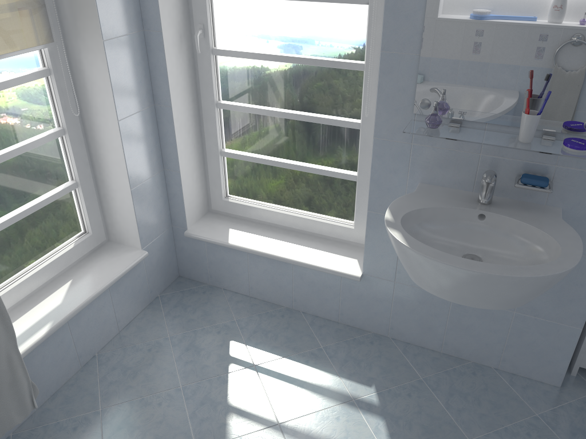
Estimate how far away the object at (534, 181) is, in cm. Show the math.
Opposite edges: (520, 178), (548, 183)
Physical size ≈ 10.1 cm
Apparent size = √((548 - 520)² + (183 - 178)²) = 28 px
Focal length ≈ 510 px
Distance = focal length · physical size / apparent size = 510 · 10.1 / 28 = 184.0 cm
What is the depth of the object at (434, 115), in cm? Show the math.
Opposite edges: (438, 102), (425, 124)
Physical size ≈ 8.8 cm
Apparent size = √((438 - 425)² + (124 - 102)²) = 26 px
Distance = focal length · physical size / apparent size = 510 · 8.8 / 26 = 172.6 cm
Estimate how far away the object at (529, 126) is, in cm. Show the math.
Opposite edges: (532, 109), (525, 143)
Physical size ≈ 11.2 cm
Apparent size = √((532 - 525)² + (143 - 109)²) = 35 px
Distance = focal length · physical size / apparent size = 510 · 11.2 / 35 = 163.2 cm
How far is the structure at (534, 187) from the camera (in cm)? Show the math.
Opposite edges: (515, 179), (552, 185)
Physical size ≈ 13.2 cm
Apparent size = √((552 - 515)² + (185 - 179)²) = 37 px
Distance = focal length · physical size / apparent size = 510 · 13.2 / 37 = 181.9 cm
